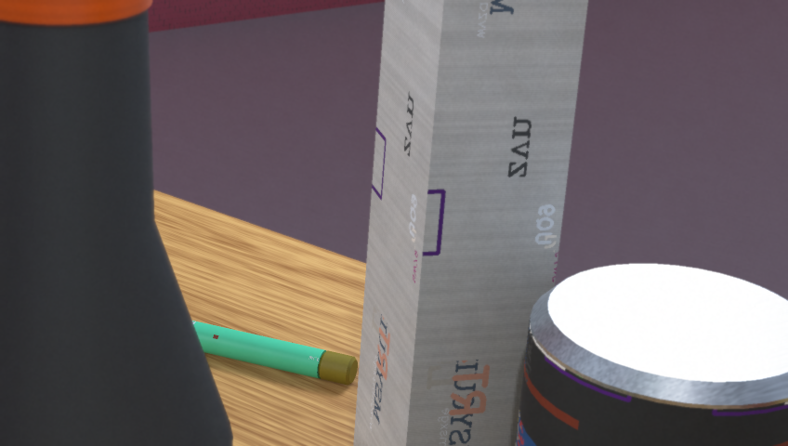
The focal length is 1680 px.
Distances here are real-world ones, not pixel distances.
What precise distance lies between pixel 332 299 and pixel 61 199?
42.0cm

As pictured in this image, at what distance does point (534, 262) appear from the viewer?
44.6 cm

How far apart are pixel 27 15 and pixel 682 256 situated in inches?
88.75

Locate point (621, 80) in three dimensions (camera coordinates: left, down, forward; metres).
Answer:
(-0.438, -0.275, 3.244)

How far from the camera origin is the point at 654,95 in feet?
10.399

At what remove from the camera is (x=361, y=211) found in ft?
8.265

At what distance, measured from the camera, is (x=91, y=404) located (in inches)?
10.15

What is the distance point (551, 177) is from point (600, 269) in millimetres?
27

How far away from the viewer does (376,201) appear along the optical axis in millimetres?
474

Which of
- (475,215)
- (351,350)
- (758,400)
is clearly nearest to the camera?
(758,400)

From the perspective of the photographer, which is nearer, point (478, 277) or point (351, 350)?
point (478, 277)

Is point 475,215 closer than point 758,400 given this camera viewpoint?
No

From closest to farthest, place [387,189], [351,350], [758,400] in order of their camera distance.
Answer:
[758,400] < [387,189] < [351,350]

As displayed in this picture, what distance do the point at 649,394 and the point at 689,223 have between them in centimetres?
222.2

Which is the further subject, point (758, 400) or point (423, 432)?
point (423, 432)

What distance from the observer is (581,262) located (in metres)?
2.398

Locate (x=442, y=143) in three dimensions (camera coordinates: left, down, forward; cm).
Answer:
(-1.2, -2.0, 42.5)

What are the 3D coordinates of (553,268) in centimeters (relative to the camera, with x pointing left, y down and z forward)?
(-4.2, 1.2, 44.8)

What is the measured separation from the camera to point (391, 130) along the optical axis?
457 millimetres

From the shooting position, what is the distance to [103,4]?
0.801 ft

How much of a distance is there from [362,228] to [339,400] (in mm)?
1867

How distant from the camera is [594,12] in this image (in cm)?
370.8

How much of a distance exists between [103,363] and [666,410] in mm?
165
